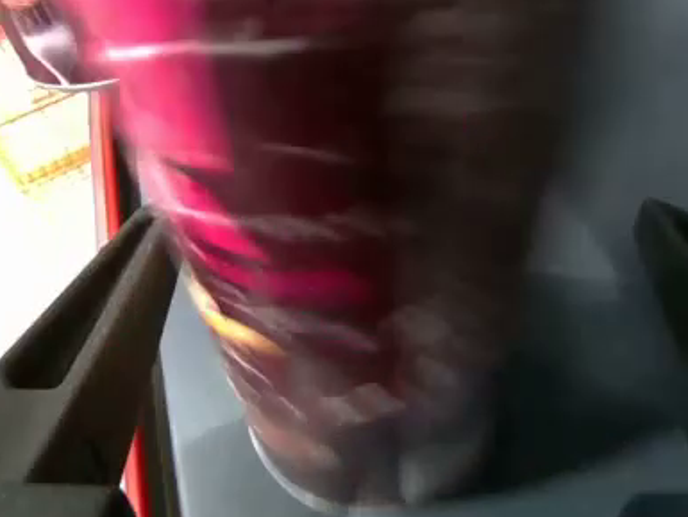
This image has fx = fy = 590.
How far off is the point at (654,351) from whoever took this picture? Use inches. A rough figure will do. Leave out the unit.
6

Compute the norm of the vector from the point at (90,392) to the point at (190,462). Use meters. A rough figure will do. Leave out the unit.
0.09

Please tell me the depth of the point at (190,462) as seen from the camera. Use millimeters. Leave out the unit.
163

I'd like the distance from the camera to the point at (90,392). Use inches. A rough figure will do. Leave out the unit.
3

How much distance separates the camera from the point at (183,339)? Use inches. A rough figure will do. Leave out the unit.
7

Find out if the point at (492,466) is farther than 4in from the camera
Yes.

